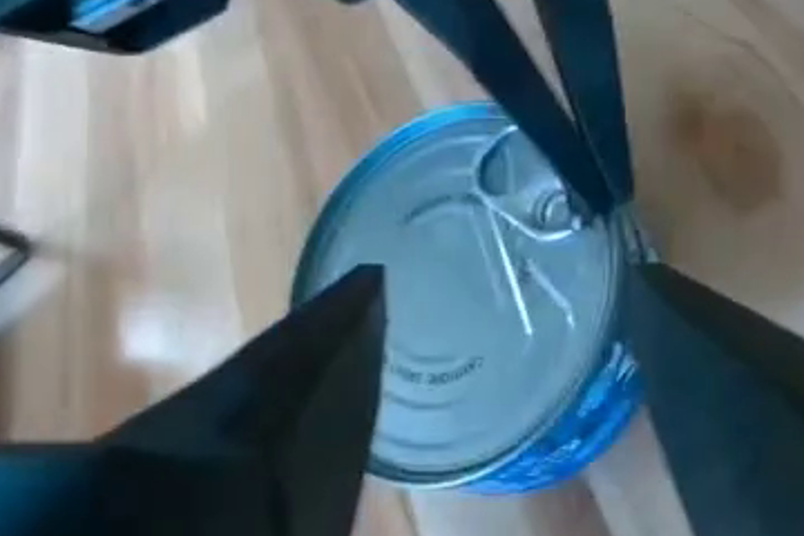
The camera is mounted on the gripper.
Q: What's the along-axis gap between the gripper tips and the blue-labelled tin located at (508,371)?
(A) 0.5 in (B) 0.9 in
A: B
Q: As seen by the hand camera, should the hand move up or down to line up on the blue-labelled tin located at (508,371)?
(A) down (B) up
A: A
